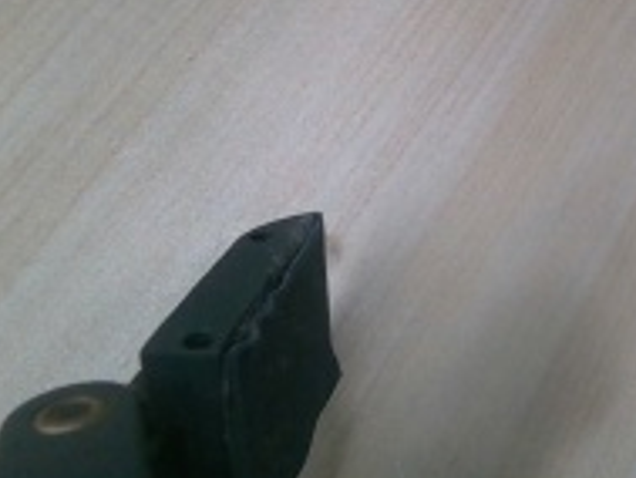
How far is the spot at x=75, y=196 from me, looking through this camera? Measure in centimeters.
13.2 centimeters.
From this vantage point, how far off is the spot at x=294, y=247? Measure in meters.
0.087 meters.
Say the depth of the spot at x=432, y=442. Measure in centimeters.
11.8 centimeters.
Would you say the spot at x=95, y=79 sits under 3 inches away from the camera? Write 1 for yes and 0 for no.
0
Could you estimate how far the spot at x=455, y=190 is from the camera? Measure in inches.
5.1 inches.
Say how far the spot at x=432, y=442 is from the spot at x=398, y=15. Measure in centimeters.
8.0 centimeters.
